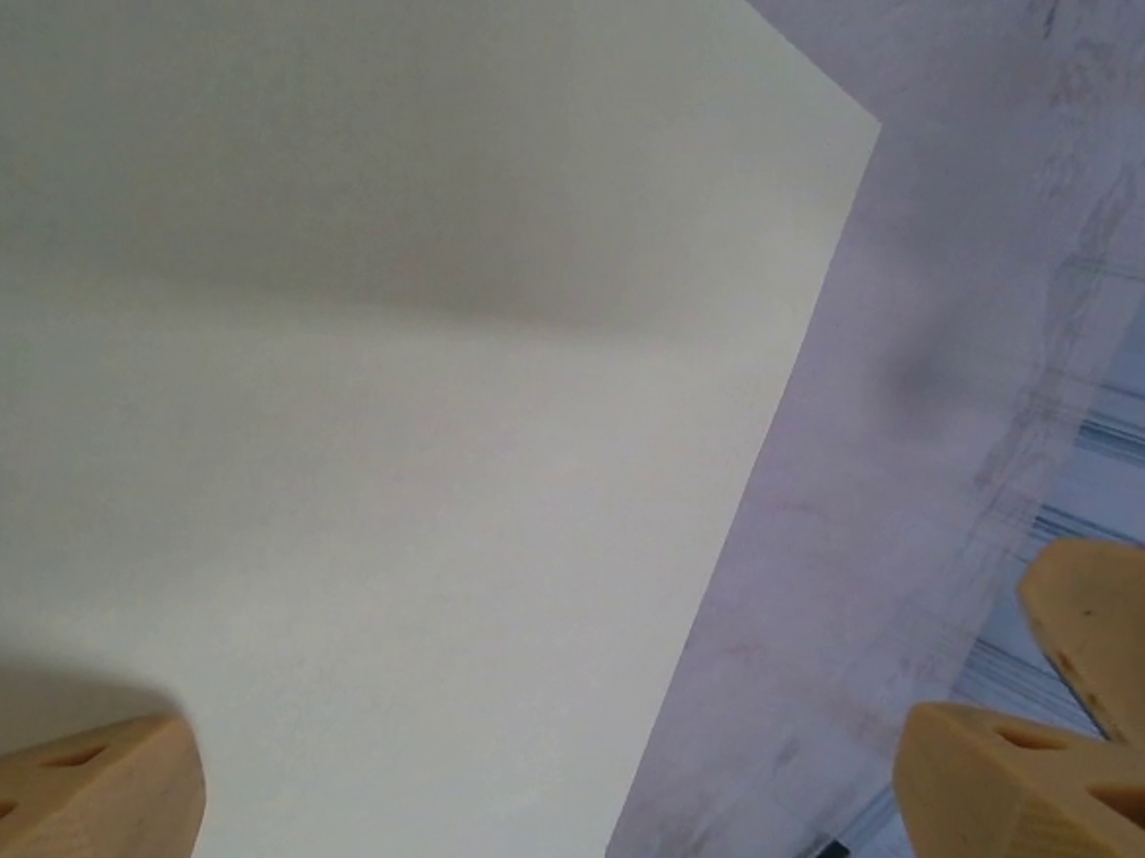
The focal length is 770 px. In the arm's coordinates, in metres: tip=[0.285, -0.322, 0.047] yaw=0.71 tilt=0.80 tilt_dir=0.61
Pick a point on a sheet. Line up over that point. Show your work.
Sheet: pixel (346, 487)
Going straight down, the gripper lands at: (390, 623)
Offset right in the picture ~ -0.003 m
Offset up in the picture ~ 0.025 m
Picture right, in the arm's axes = (cos(yaw), sin(yaw)) = (cos(0.71), sin(0.71)) = (0.758, 0.652)
Picture up, in the arm's axes = (-sin(yaw), cos(yaw)) = (-0.652, 0.758)
Move = offset right * picture right + offset up * picture up = -0.003 * (0.758, 0.652) + 0.025 * (-0.652, 0.758) = (-0.019, 0.017) m
Target = tip + move = (0.285, -0.322) + (-0.019, 0.017) = (0.266, -0.305) m
Distance to move = sqrt((-0.019)**2 + 0.017**2) = 0.025 m
Lined up to begin with (within 0.02 m)? 0.025 >= 0.02, so no
